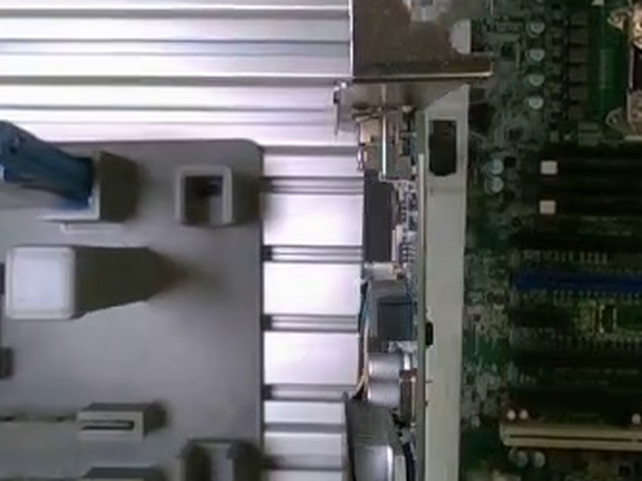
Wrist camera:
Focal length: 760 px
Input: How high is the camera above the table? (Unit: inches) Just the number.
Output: 16.9
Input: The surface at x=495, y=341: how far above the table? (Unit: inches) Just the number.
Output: 0.7
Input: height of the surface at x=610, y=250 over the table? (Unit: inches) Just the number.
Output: 0.8
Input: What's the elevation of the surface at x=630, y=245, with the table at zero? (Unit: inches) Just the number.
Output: 0.8
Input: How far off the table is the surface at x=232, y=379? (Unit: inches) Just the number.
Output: 0.0
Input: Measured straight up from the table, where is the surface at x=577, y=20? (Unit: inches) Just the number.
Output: 1.0
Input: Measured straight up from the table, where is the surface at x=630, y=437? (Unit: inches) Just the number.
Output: 1.3
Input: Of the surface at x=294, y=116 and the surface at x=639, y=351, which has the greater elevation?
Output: surface at x=639, y=351
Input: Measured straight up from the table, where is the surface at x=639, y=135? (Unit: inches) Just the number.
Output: 0.9
